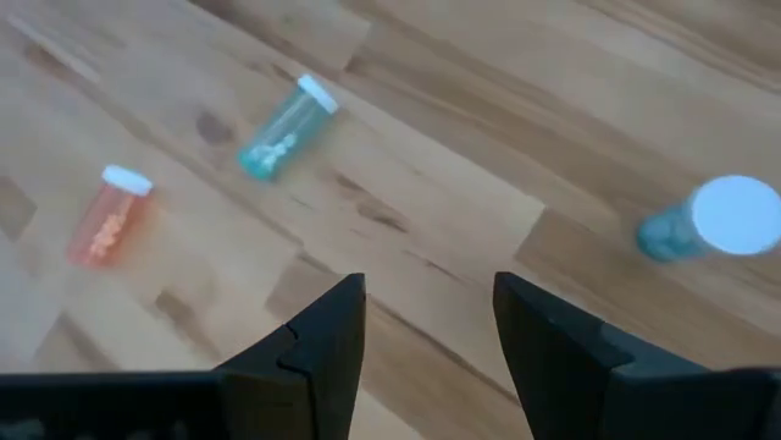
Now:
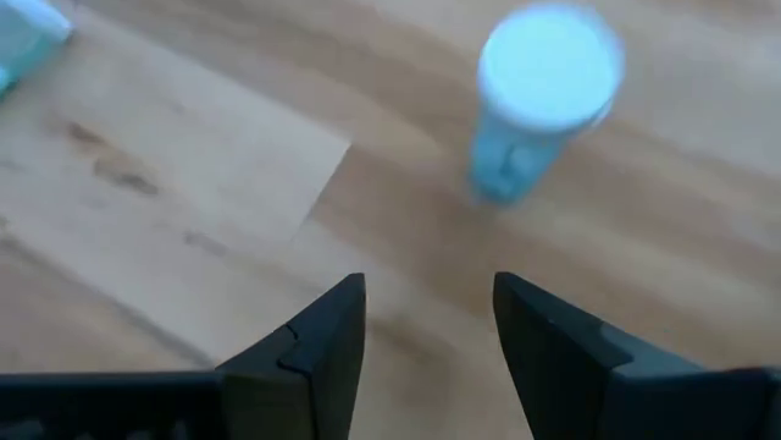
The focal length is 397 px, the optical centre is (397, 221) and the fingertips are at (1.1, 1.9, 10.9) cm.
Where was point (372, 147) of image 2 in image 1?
[563, 210]
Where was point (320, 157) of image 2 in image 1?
[521, 213]
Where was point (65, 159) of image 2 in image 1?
[335, 200]
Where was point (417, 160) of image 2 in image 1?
[598, 222]
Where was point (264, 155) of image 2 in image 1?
[480, 209]
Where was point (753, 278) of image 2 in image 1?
out of view
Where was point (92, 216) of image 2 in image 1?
[358, 243]
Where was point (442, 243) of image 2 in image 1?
[612, 284]
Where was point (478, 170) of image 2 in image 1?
[647, 236]
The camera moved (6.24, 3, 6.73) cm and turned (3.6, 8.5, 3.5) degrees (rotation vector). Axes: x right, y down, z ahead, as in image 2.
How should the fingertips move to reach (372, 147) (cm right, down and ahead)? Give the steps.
Same point in image 1: (563, 210)
Lens distortion: small
Without the rotation = (563, 210) rotated by (-3.6, -8.5, -3.5) degrees = (497, 227)
Parallax in x = 497 - 372 = 125 px
Pixels from centre = 497 - 397 = 100 px
Depth = (focal length * move right - pixels from centre * move ahead) / parallax = (397 * 6.24 - 100 * 6.73) / 125 = (2477.28 - 673) / 125 = 1804.28 / 125 = 14.4 cm
Right of the camera = (x - centre x) * depth / focal length = (372 - 397) * 14.4 / 397 = -0.9 cm
Down from the camera = (y - centre y) * depth / focal length = (147 - 221) * 14.4 / 397 = -2.7 cm
Offset = (right, down, depth) - fingertips = (-0.9, -2.7, 14.4) - (1.1, 1.9, 10.9) = (-2.0, -4.6, 3.5) cm
Is that point where the fingertips would close? no
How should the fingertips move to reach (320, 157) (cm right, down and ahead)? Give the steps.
Same point in image 1: (521, 213)
Lens distortion: small
Without the rotation = (521, 213) rotated by (-3.6, -8.5, -3.5) degrees = (459, 232)
Parallax in x = 459 - 320 = 139 px
Pixels from centre = 459 - 397 = 62 px
Depth = (focal length * move right - pixels from centre * move ahead) / parallax = (397 * 6.24 - 62 * 6.73) / 139 = (2477.28 - 417.26) / 139 = 2060.02 / 139 = 14.8 cm
Right of the camera = (x - centre x) * depth / focal length = (320 - 397) * 14.8 / 397 = -2.9 cm
Down from the camera = (y - centre y) * depth / focal length = (157 - 221) * 14.8 / 397 = -2.4 cm
Offset = (right, down, depth) - fingertips = (-2.9, -2.4, 14.8) - (1.1, 1.9, 10.9) = (-4.0, -4.3, 3.9) cm
Is that point where the fingertips would close? no
